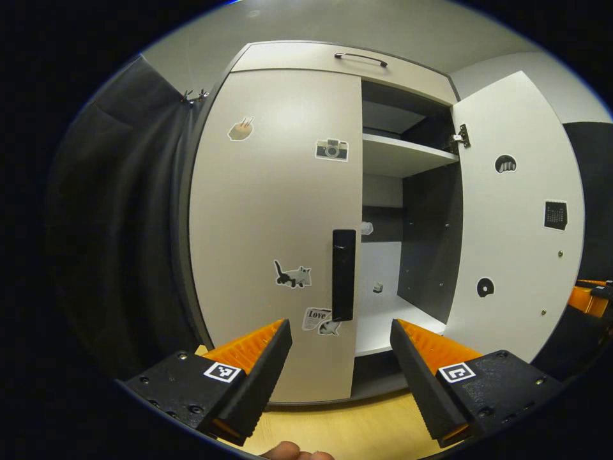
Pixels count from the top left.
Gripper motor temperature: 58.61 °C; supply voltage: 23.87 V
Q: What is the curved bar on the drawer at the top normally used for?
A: Pulling the drawer open
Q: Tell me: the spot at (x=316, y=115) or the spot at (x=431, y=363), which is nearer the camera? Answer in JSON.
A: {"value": "spot at (x=431, y=363)"}
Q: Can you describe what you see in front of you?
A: A pale cabinet stands ahead with its right door swung open, showing shelves inside, while the left door is shut. Both doors are decorated with stickers, and a dark curtain-like cloth hangs on the left. My two black and orange gripper fingers reach in from the bottom of the view.
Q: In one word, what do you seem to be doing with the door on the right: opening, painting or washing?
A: Opening
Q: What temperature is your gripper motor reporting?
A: My gripper motor is reporting 58.61 °C.
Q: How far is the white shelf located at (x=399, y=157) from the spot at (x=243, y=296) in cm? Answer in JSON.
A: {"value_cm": 41.0}
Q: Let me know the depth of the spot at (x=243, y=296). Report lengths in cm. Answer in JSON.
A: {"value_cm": 26.7}
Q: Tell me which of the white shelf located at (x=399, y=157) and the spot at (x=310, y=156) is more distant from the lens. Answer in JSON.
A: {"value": "white shelf located at (x=399, y=157)"}
